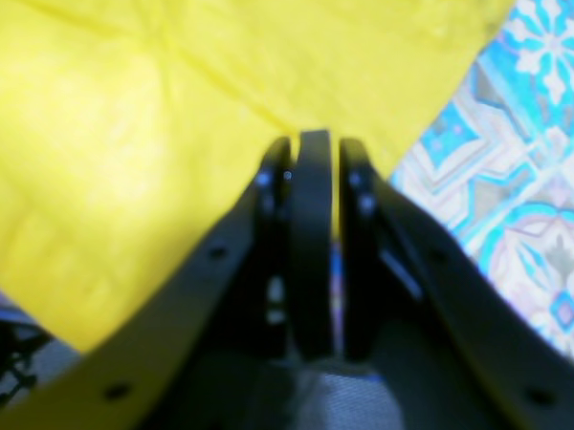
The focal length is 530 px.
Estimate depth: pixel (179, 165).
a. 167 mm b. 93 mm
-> a
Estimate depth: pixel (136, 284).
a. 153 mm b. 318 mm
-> a
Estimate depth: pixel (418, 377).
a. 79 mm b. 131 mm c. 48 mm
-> a
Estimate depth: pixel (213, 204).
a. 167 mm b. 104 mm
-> a
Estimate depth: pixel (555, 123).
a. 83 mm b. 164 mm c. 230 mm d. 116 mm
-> c
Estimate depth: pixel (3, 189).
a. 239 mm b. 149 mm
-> b
